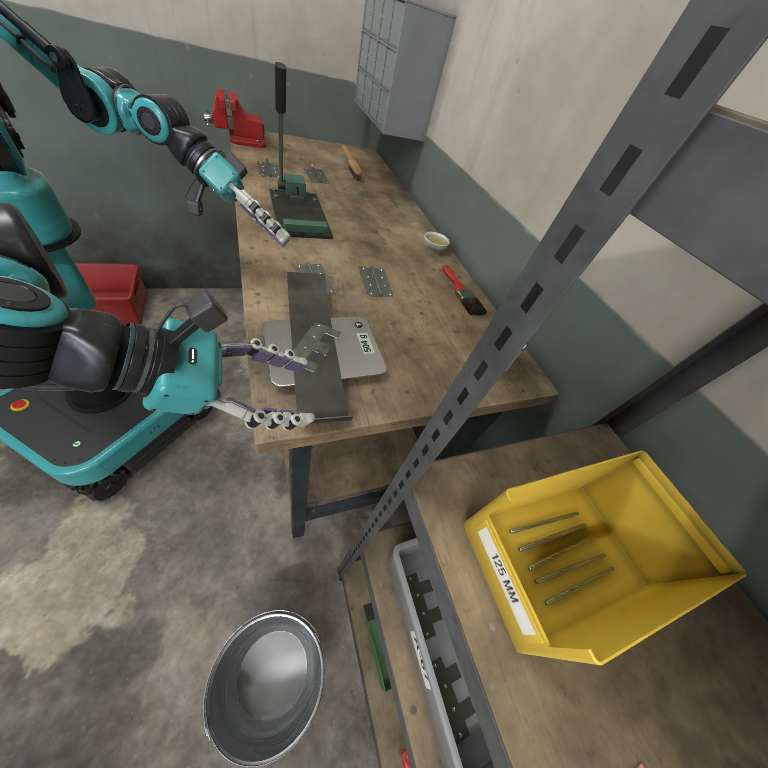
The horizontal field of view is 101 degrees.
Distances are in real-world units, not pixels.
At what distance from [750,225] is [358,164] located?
1.539 metres

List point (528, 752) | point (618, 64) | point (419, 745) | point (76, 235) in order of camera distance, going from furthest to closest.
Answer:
point (76, 235)
point (419, 745)
point (618, 64)
point (528, 752)

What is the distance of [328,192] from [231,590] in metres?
1.430

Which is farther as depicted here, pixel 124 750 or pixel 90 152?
pixel 90 152

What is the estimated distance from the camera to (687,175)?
0.133 meters

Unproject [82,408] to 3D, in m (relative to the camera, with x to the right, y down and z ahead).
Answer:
(-1.066, 0.087, 1.107)

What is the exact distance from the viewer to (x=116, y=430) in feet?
3.585

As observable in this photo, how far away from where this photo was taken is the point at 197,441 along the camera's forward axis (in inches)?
53.88

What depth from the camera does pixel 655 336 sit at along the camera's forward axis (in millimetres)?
531

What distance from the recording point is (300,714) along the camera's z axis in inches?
32.64

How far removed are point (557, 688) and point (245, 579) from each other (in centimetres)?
108.4

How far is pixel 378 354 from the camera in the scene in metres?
0.640

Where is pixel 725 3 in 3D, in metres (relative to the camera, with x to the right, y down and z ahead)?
(0.126, -0.141, 0.116)

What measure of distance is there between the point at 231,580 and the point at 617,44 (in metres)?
1.673

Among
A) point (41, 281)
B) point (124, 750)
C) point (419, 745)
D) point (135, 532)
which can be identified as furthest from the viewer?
point (135, 532)

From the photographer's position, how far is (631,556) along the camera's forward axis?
0.444 m

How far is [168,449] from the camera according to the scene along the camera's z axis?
1.322 metres

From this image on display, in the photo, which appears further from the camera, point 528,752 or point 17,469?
point 17,469

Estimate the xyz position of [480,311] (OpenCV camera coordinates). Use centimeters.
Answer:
(25.5, -19.1, 82.6)

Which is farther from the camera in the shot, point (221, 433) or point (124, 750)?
point (221, 433)

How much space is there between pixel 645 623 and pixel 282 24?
1.981 m

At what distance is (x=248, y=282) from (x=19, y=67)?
1394 mm

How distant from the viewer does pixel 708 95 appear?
12.3cm
